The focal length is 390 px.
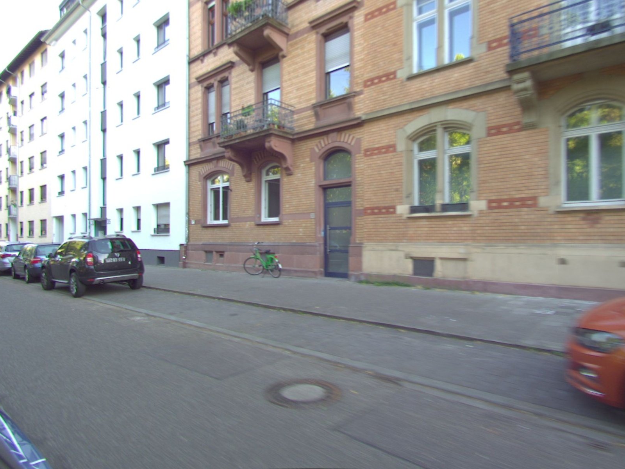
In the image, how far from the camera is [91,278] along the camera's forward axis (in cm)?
1055

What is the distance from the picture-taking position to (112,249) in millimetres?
10937

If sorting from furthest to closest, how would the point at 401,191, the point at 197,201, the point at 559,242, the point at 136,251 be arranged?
the point at 197,201 > the point at 136,251 > the point at 401,191 > the point at 559,242

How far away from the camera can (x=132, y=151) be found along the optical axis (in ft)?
69.0

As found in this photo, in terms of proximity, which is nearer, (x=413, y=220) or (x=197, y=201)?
(x=413, y=220)

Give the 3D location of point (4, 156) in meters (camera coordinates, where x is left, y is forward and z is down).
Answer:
(31.29, 39.79, -7.67)

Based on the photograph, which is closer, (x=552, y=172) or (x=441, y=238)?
(x=552, y=172)

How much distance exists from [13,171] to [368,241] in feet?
136

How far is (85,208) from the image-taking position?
25.4 metres

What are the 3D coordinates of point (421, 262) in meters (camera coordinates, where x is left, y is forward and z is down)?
(-2.84, 10.16, 0.70)

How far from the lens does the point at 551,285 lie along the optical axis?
798cm

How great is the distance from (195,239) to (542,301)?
13526 mm

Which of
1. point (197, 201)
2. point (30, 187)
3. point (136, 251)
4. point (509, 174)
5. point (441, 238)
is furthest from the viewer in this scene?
point (30, 187)

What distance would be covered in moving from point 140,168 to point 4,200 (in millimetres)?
29341

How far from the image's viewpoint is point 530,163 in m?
8.37

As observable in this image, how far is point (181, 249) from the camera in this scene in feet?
58.0

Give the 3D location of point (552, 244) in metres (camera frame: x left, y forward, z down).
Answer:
(-5.03, 8.11, 0.20)

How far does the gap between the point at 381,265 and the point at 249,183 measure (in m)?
6.39

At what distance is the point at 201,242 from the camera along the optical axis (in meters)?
16.7

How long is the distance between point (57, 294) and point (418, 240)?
1054cm

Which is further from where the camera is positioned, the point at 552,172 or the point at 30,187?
the point at 30,187

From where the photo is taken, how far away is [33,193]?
109ft

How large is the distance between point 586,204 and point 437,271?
3.40 m
